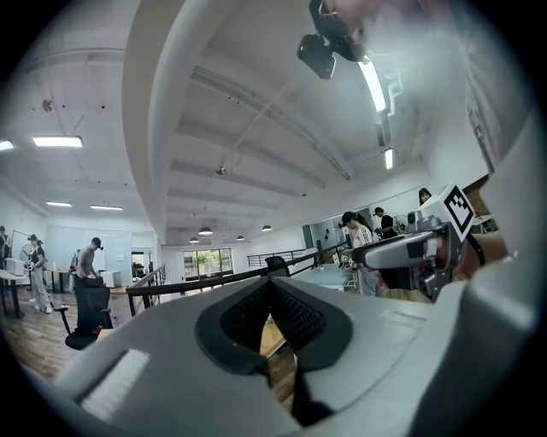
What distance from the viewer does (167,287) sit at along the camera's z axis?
0.935 meters

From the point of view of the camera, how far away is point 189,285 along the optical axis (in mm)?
1089

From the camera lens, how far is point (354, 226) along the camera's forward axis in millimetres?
1850

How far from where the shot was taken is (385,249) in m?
0.120

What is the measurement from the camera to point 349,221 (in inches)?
72.87

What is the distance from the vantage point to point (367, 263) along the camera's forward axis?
0.426 feet
